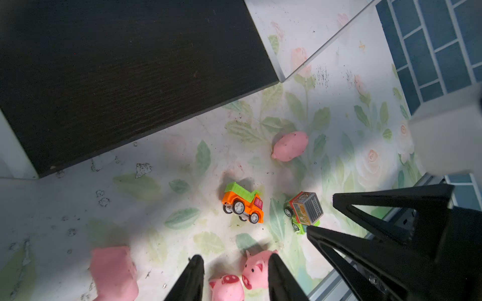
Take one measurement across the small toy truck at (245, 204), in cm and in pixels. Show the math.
True size ≈ 4.5 cm
Endpoints: (223, 196), (262, 210)
Size in the image = √((262 − 223)² + (210 − 196)²) = 41 px
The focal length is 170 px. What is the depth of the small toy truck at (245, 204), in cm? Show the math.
Distance from the camera = focal length × true size / size in the image = 170 × 4.5 / 41 = 18.7 cm
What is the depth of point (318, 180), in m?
0.265
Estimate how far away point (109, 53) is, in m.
0.158
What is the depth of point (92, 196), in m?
0.150
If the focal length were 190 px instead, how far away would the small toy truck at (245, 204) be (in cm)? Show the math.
Distance from the camera = focal length × true size / size in the image = 190 × 4.5 / 41 = 20.9 cm
